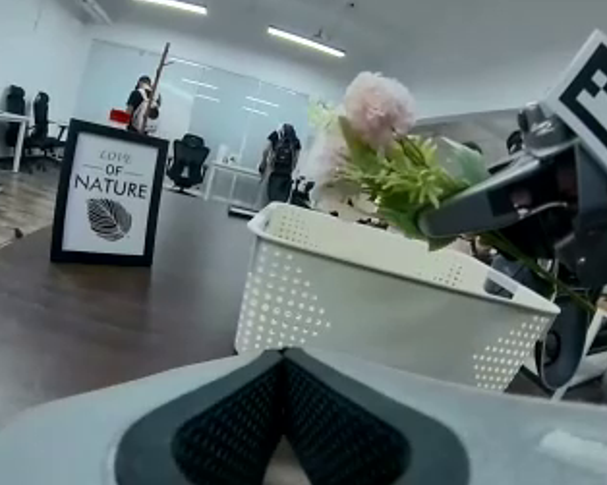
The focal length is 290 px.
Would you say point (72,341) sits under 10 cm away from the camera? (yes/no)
no
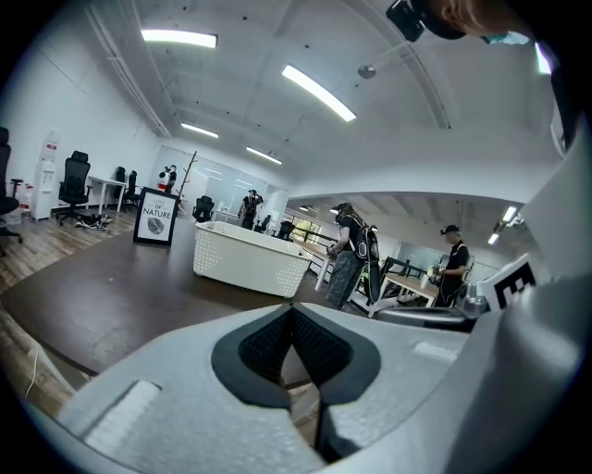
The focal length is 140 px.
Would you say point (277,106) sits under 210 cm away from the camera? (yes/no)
no
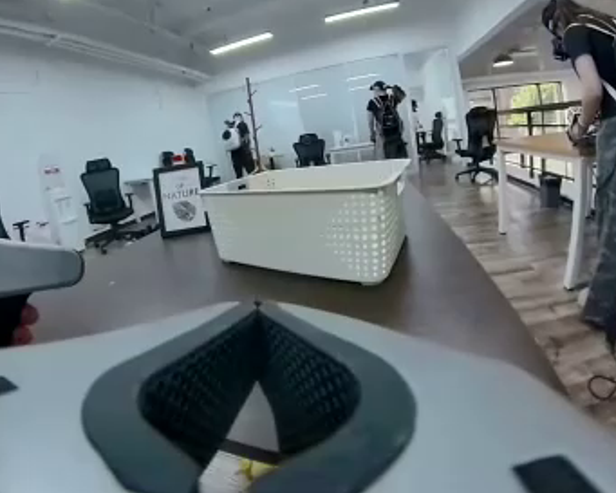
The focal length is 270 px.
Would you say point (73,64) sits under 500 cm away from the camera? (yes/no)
yes
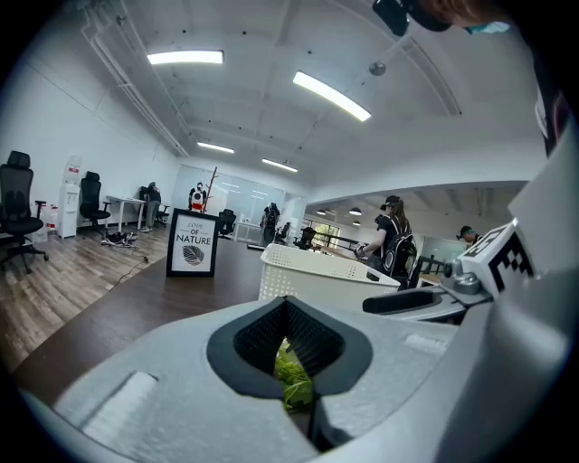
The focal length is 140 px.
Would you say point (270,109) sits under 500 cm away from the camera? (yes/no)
yes
